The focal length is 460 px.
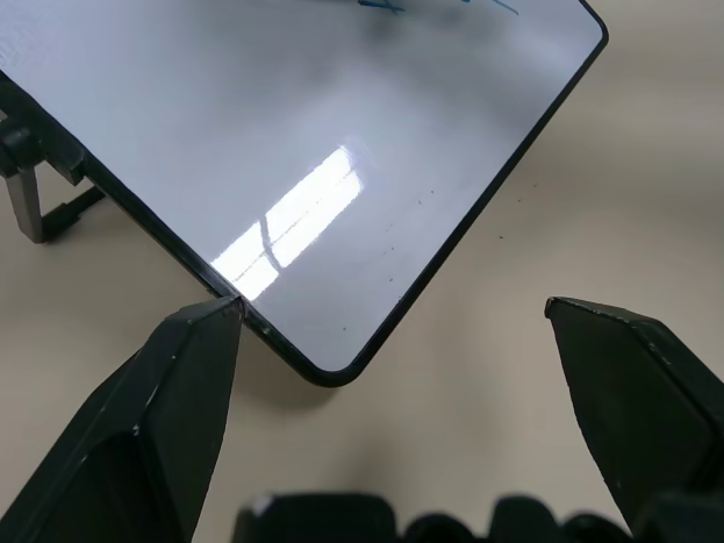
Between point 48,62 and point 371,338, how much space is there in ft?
0.402

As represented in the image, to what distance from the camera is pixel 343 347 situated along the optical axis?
14.3 cm

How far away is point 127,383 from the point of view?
0.207 feet

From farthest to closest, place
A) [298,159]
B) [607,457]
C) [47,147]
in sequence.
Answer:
1. [298,159]
2. [47,147]
3. [607,457]

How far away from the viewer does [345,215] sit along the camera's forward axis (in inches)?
6.18

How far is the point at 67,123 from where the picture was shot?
0.124 meters

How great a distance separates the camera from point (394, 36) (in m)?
0.189

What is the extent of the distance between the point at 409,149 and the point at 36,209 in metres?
0.139

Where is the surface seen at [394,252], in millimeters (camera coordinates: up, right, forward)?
(6, 11, 162)

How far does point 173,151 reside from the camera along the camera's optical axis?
0.136m

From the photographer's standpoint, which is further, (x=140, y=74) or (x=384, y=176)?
(x=384, y=176)

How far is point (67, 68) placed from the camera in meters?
0.128

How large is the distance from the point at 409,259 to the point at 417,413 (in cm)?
5.3

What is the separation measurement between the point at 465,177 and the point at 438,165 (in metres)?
0.013

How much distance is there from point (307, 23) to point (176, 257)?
102 mm

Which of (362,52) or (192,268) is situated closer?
(192,268)

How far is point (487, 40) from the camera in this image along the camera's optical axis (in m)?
0.215

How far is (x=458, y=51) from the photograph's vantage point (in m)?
0.204

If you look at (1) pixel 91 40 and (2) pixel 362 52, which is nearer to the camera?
(1) pixel 91 40

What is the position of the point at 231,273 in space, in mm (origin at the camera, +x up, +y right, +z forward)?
(-1, -38, 135)

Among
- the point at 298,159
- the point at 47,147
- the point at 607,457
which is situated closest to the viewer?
the point at 607,457

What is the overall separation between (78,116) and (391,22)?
12.7cm

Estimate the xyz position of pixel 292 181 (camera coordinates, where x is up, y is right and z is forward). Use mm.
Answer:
(29, -23, 151)
